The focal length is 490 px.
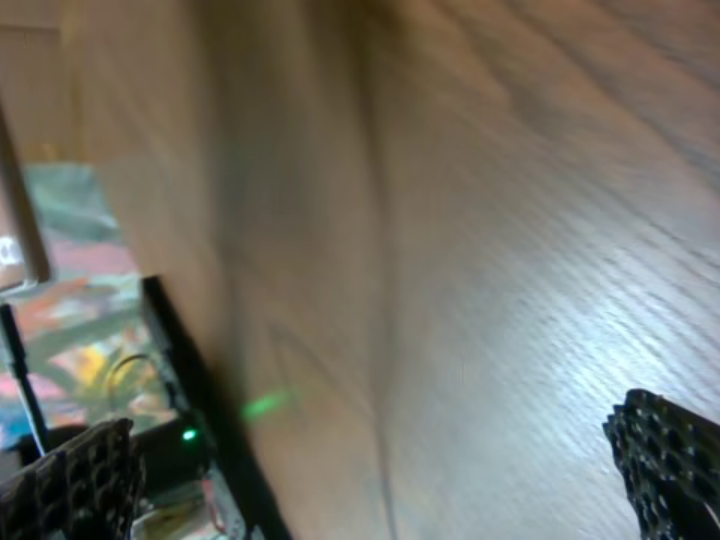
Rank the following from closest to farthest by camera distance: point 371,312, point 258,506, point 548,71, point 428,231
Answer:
1. point 548,71
2. point 428,231
3. point 371,312
4. point 258,506

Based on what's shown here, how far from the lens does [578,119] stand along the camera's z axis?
0.458 ft

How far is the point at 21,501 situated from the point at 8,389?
4.412 feet

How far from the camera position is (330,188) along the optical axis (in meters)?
0.246

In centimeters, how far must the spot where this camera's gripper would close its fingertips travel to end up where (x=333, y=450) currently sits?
22.8

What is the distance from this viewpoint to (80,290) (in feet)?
3.394

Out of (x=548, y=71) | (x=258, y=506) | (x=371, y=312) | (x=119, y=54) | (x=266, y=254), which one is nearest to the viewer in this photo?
(x=548, y=71)

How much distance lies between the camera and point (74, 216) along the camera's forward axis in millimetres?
902

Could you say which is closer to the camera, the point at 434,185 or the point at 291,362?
the point at 434,185

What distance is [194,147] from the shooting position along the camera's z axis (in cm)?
38.3

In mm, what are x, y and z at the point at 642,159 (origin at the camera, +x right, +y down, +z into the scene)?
(75, -29, 128)

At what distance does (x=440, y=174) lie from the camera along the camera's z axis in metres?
0.186

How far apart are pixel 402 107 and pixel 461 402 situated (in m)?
0.123

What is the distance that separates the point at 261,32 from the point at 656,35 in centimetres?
20.7

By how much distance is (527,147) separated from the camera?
6.08 inches

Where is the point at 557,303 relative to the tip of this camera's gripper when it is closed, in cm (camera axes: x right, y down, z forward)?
(6.5, -2.4, 6.3)

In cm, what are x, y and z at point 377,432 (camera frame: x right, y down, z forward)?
(0.9, 8.7, 26.2)

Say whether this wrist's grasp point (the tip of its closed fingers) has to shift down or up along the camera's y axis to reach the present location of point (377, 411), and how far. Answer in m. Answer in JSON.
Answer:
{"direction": "down", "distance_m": 0.040}

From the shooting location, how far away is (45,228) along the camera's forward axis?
0.888m

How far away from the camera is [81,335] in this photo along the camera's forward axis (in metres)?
1.131

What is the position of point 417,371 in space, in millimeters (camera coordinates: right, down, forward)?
(26, 46, 223)

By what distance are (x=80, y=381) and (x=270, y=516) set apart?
41.71 inches

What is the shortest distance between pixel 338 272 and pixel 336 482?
14.7 cm

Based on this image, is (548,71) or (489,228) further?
(489,228)

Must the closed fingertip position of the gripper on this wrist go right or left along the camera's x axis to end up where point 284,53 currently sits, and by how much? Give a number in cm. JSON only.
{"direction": "left", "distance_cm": 3.9}

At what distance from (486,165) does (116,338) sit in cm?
124.3

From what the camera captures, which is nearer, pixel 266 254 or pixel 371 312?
pixel 371 312
